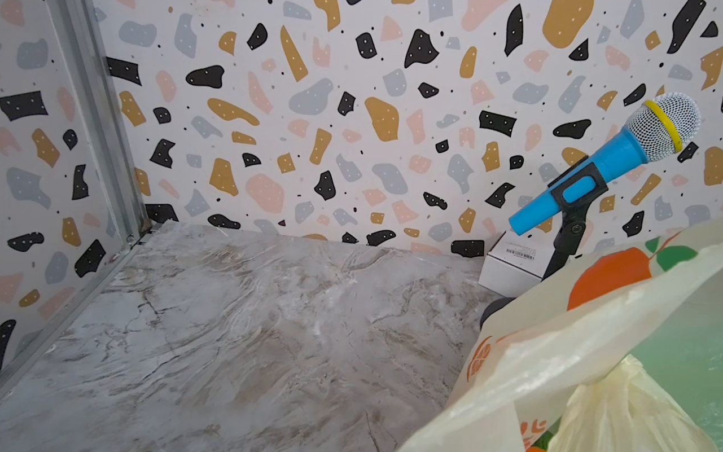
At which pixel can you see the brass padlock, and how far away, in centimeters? not in frame
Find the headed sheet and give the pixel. not found
Please determine how far apart the surface at [679, 109] and the small white box at pixel [509, 263] are. Measure in centimeters. Just the number. 25.5
